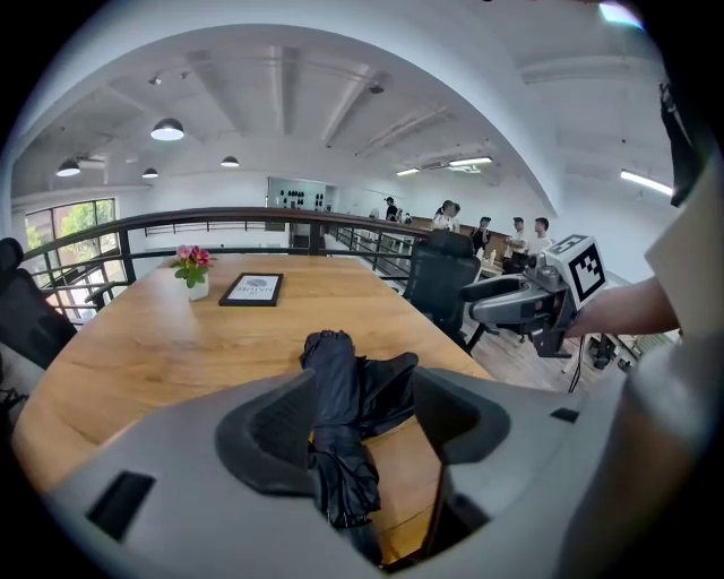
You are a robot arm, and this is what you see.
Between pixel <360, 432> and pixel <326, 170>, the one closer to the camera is pixel <360, 432>.
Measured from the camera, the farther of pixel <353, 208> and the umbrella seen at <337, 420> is pixel <353, 208>.
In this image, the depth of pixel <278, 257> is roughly 782 mm.
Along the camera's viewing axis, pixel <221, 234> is 4150 mm out.
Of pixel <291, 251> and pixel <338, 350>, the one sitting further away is pixel <291, 251>.
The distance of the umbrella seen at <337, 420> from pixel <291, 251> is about 951 mm.
